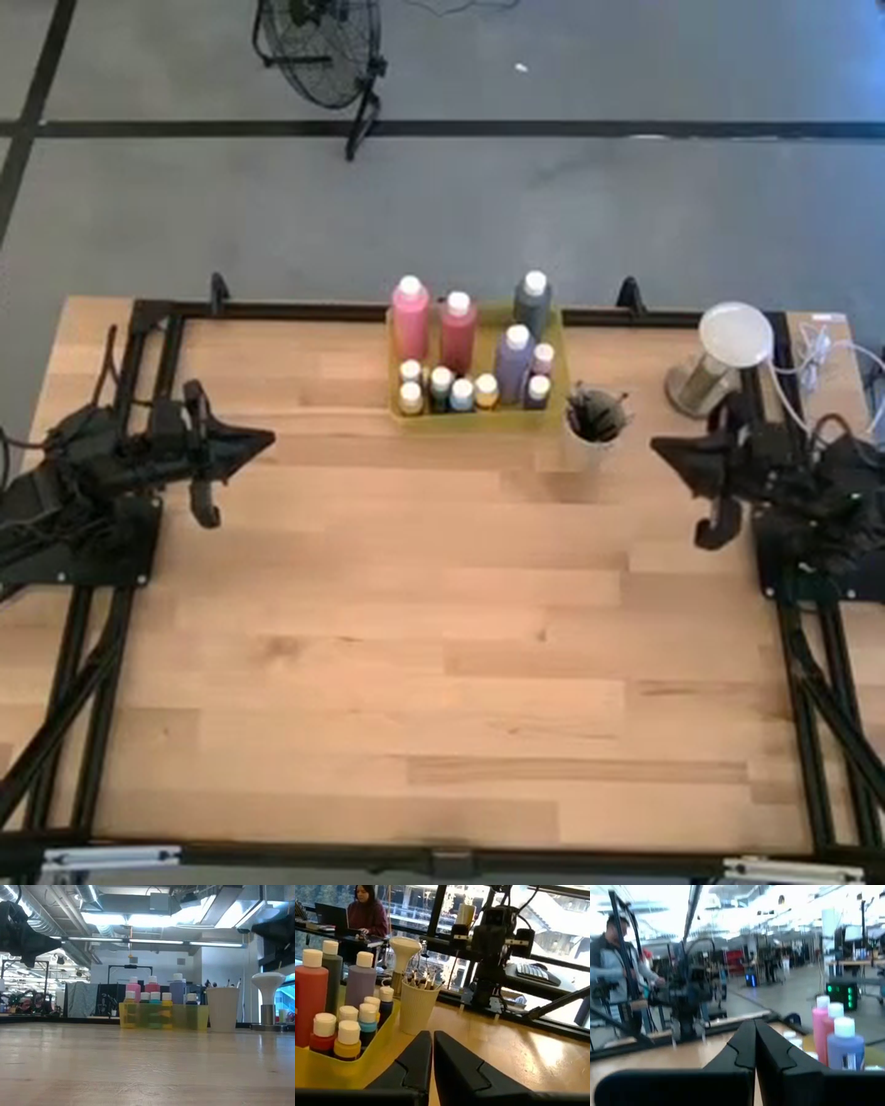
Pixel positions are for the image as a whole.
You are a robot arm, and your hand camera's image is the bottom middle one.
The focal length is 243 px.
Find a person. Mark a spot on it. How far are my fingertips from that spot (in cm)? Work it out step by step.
Where the fingertips would meet: at (430, 1041), depth ≈ 11.0 cm
Person: at (365, 906), depth ≈ 236.8 cm
Ahead = object depth - fingertip depth = 236.8 - 11.0 = 225.8 cm
Right of the fingertips ≈ -42.5 cm
Down from the fingertips ≈ -91.9 cm
Distance = √(ahead² + right² + down²) = √(225.8² + (-42.5)² + (-91.9)²) = 247.5 cm
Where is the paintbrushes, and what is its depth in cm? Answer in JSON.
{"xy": [419, 980], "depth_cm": 49.6}
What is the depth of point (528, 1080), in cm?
44.7
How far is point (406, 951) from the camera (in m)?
0.658
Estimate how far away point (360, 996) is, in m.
0.424
